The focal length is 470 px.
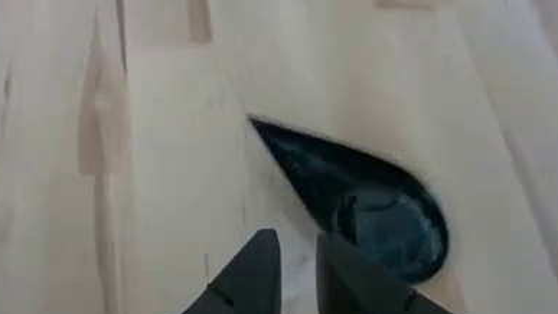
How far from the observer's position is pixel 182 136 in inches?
8.34

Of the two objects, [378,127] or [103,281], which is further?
[378,127]

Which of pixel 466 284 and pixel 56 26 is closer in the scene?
pixel 466 284

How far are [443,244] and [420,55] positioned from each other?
9.9 centimetres

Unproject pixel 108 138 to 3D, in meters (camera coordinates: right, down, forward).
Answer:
(-0.077, -0.008, 0.208)

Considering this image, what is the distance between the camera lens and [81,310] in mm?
176

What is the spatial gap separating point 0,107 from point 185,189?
96 millimetres

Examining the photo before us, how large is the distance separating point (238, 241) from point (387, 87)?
10.6 cm

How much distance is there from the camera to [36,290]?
17.8cm

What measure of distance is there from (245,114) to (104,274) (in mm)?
94

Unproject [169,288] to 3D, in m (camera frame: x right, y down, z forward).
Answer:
(-0.044, 0.053, 0.183)

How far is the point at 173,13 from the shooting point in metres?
0.241

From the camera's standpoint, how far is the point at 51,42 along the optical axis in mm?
227

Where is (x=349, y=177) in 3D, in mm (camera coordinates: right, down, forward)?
(31, 9, 205)

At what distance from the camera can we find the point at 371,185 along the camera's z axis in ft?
0.671

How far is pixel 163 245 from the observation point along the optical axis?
190mm

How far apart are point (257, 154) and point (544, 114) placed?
14.3cm

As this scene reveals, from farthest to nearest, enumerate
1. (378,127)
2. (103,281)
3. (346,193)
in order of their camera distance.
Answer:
(378,127) > (346,193) > (103,281)

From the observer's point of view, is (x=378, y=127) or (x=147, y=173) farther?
(x=378, y=127)

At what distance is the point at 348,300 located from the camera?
78 mm

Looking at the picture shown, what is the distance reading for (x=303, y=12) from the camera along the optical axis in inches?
9.78

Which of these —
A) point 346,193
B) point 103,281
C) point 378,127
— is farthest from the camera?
point 378,127

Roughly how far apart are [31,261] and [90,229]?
0.084ft
